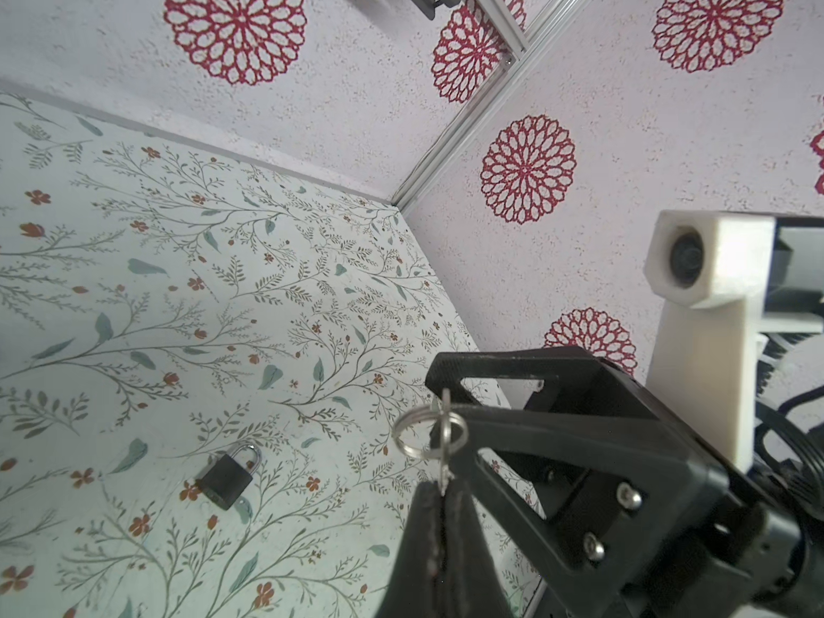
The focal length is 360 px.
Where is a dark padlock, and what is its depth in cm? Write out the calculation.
Location: (224, 481)
Edges: (217, 459), (247, 485)
Size in pixels = sqrt((247 - 217)**2 + (485 - 459)**2) = 40 px
Real size ~ 3.2 cm
Depth = focal length * real size / size in pixels = 360 * 3.2 / 40 = 28.8 cm
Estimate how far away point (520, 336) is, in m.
0.757
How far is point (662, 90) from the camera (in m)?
0.595
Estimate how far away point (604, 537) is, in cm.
12.0
